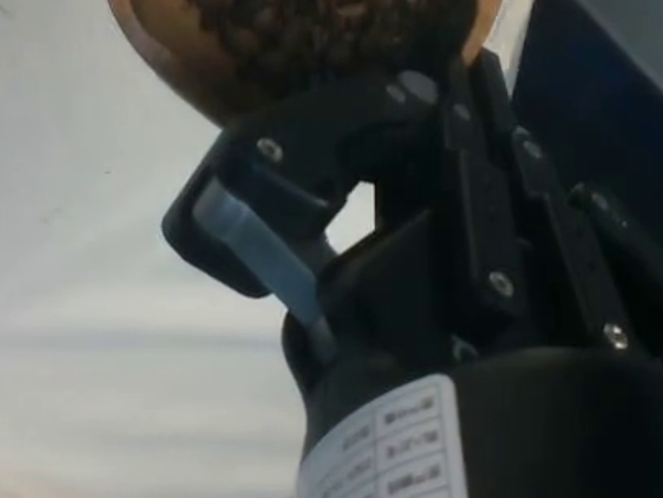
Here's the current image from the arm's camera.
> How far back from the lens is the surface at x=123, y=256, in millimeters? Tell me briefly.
Close to 563 millimeters.
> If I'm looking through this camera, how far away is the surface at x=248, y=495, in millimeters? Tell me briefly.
Roughly 893 millimeters.
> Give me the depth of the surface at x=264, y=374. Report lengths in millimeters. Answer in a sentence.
Its depth is about 740 millimeters.
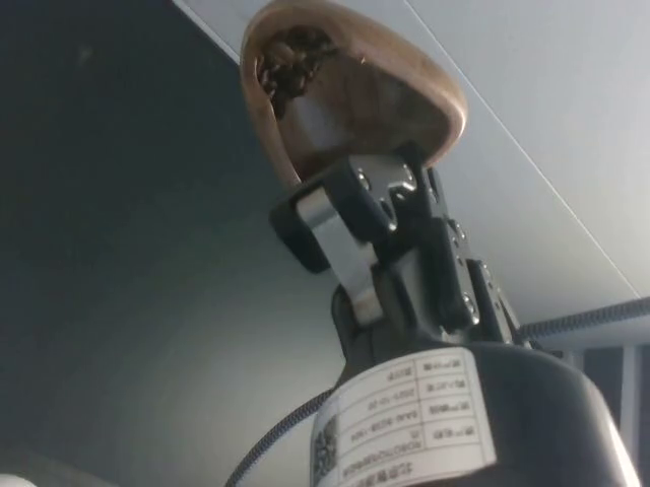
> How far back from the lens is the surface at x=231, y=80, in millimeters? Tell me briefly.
Close to 1370 millimeters.
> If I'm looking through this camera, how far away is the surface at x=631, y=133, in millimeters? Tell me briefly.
Roughly 1219 millimeters.
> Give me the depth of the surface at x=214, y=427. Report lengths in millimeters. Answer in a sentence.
Its depth is about 1163 millimeters.
